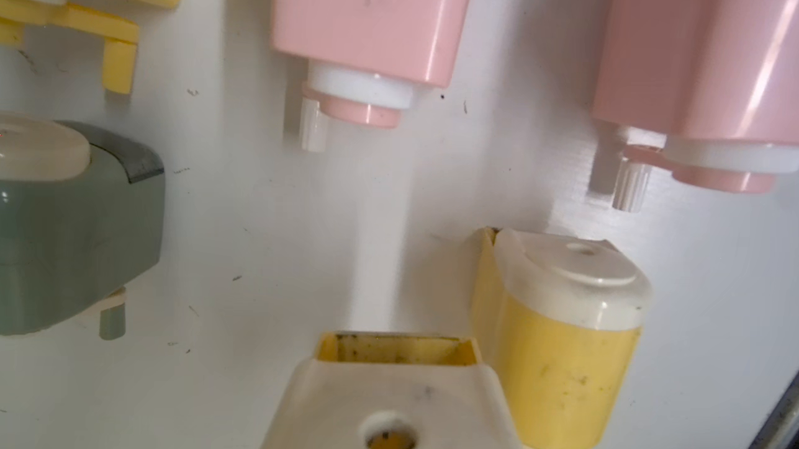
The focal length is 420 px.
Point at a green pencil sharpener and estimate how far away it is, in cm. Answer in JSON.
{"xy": [30, 203], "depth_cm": 14.0}
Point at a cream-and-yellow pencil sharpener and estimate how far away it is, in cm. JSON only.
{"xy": [564, 296], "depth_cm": 12.4}
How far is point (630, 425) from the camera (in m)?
0.233
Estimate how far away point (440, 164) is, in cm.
19.1
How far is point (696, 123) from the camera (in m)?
0.111
